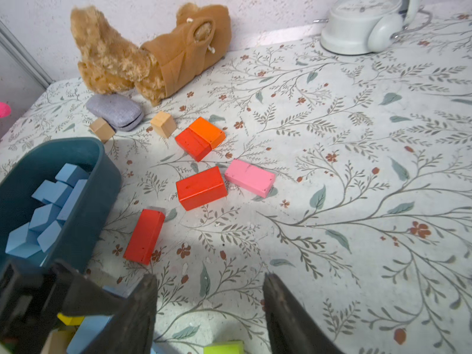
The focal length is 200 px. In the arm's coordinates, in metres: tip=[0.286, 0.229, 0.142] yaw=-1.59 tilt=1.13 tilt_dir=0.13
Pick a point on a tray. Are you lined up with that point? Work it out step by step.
Tray: pixel (104, 190)
Spot straight below the gripper: (248, 310)
Offset right in the picture ≈ -0.176 m
Offset up in the picture ≈ 0.127 m
Picture right, in the arm's axes = (cos(yaw), sin(yaw)) = (cos(-1.59), sin(-1.59)) = (-0.019, -1.000)
Picture up, in the arm's axes = (-sin(yaw), cos(yaw)) = (1.000, -0.019)
Move = offset right · picture right + offset up · picture up = -0.176 · (-0.019, -1.000) + 0.127 · (1.000, -0.019) = (0.130, 0.174) m
Goal = tip + move = (0.286, 0.229) + (0.130, 0.174) = (0.416, 0.403) m
Distance to move = √(0.130² + 0.174²) = 0.217 m
Lined up (within 0.02 m)? 0.217 ≥ 0.02, so no
